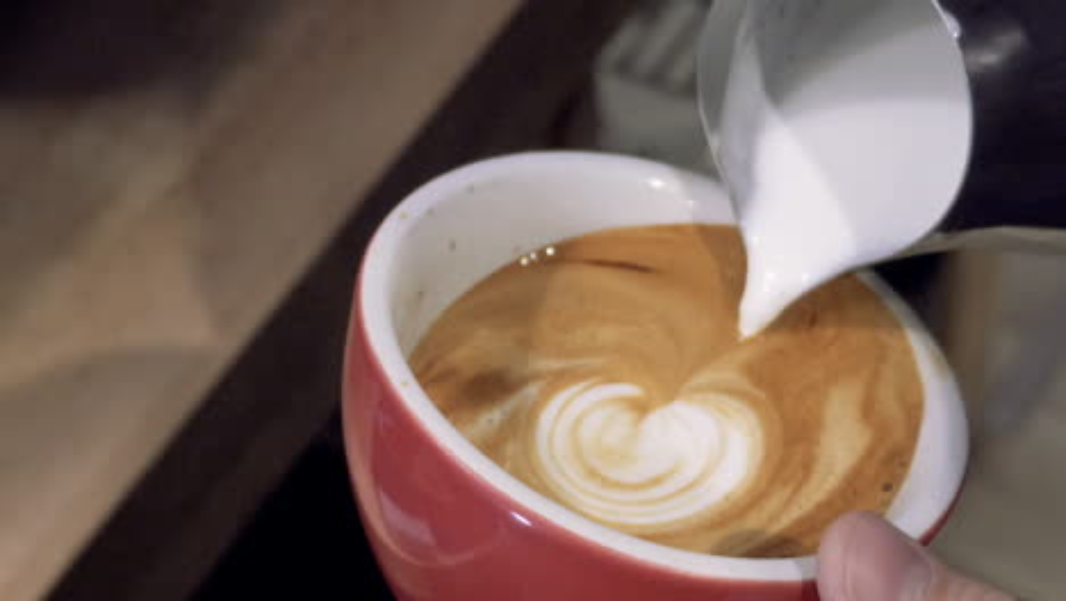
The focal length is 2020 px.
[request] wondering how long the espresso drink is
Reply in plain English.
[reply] My estimate is 81 millimetres.
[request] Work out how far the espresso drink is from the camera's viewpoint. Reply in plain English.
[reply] Roughly 333 millimetres from the viewpoint.
